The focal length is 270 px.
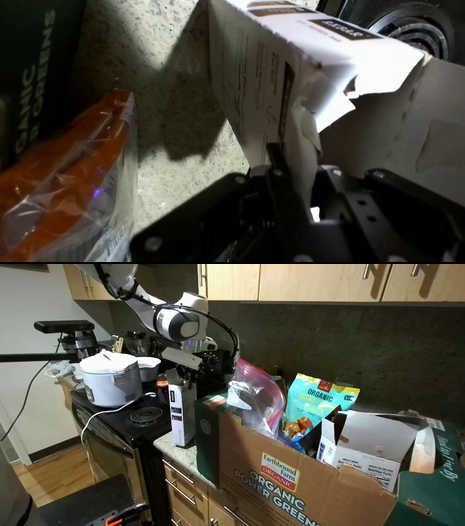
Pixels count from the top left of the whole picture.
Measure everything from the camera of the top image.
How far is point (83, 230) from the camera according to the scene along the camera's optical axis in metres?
0.211

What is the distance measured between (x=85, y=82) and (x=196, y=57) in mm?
156

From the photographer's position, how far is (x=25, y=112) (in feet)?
0.746

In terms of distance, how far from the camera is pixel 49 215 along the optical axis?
0.186 m

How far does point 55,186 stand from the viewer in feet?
0.690

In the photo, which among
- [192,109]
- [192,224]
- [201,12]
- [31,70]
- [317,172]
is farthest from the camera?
[192,109]

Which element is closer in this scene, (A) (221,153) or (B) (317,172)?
(B) (317,172)

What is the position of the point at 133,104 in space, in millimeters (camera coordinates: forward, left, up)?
(365, 138, 38)

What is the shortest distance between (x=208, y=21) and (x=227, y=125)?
16.5 cm

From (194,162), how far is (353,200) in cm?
39.3

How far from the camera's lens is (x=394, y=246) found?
7.4 centimetres

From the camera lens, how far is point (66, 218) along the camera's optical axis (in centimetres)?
19.5

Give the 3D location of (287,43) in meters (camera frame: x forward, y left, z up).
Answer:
(0.143, -0.028, 0.047)

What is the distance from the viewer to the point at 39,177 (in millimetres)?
212

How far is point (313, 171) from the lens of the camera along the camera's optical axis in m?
0.126

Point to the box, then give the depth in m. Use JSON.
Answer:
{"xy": [251, 73], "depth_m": 0.203}

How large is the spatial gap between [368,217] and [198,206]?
0.060 meters

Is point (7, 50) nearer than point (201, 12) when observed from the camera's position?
Yes
